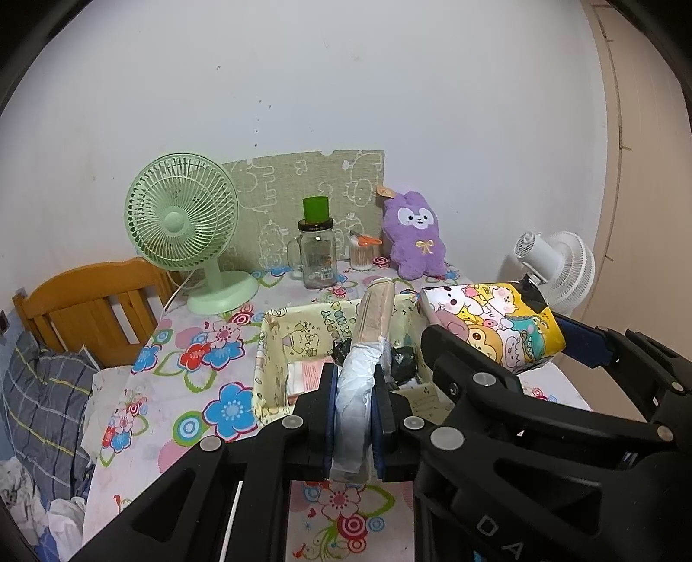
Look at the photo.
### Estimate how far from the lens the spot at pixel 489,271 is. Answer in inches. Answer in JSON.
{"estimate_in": 32.4}

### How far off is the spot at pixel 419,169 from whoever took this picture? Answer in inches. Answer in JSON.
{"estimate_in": 24.1}

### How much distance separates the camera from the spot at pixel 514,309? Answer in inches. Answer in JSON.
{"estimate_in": 4.5}

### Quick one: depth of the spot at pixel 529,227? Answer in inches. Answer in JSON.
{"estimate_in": 30.2}

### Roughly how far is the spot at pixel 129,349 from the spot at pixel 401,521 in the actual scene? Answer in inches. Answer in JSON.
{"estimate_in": 36.3}

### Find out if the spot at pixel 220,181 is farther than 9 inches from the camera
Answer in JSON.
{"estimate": true}

